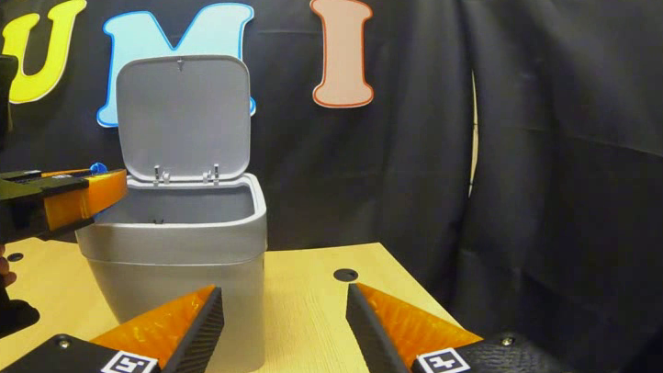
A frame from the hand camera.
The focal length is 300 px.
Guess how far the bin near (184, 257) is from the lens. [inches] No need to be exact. 9 inches
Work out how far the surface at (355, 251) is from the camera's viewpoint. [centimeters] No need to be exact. 76 centimeters
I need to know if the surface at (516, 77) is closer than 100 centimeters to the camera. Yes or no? yes
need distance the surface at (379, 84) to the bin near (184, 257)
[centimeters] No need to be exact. 61 centimeters
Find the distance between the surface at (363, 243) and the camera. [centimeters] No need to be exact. 80 centimeters
